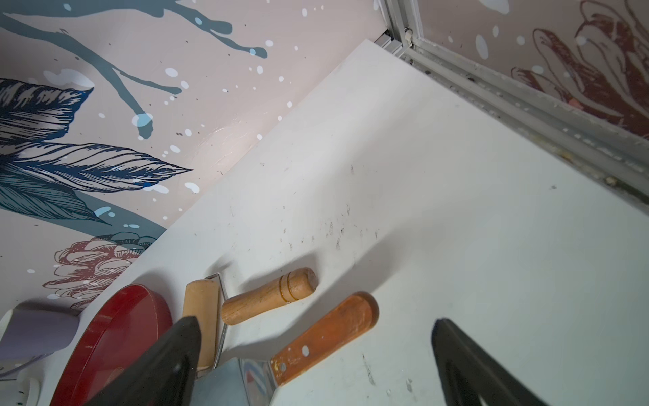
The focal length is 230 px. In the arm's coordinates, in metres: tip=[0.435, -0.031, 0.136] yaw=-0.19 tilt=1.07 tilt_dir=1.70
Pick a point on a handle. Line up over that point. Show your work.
Handle: at (352, 317)
Going straight down, the gripper lands at: (400, 336)
Gap right in the picture ≈ -0.023 m
Gap up in the picture ≈ 0.011 m
Picture right, in the arm's axes = (cos(yaw), sin(yaw)) = (cos(-0.19), sin(-0.19)) = (0.982, -0.189)
Picture up, in the arm's axes = (-sin(yaw), cos(yaw)) = (0.189, 0.982)
Move = gap right × picture right + gap up × picture up = -0.023 × (0.982, -0.189) + 0.011 × (0.189, 0.982) = (-0.021, 0.015) m
Goal = tip + move = (0.435, -0.031) + (-0.021, 0.015) = (0.414, -0.016) m
Length of the move = √((-0.021)² + 0.015²) = 0.026 m
Already lined up (within 0.02 m)? 0.026 ≥ 0.02, so no
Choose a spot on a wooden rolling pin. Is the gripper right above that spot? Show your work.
Wooden rolling pin: at (291, 286)
Going straight down, the gripper lands at: (400, 336)
Gap right in the picture ≈ -0.096 m
Gap up in the picture ≈ 0.041 m
Picture right, in the arm's axes = (cos(yaw), sin(yaw)) = (cos(-0.19), sin(-0.19)) = (0.982, -0.189)
Picture up, in the arm's axes = (-sin(yaw), cos(yaw)) = (0.189, 0.982)
Move = gap right × picture right + gap up × picture up = -0.096 × (0.982, -0.189) + 0.041 × (0.189, 0.982) = (-0.087, 0.058) m
Goal = tip + move = (0.435, -0.031) + (-0.087, 0.058) = (0.348, 0.027) m
Length of the move = √((-0.087)² + 0.058²) = 0.105 m
Lined up (within 0.02 m)? 0.105 ≥ 0.02, so no
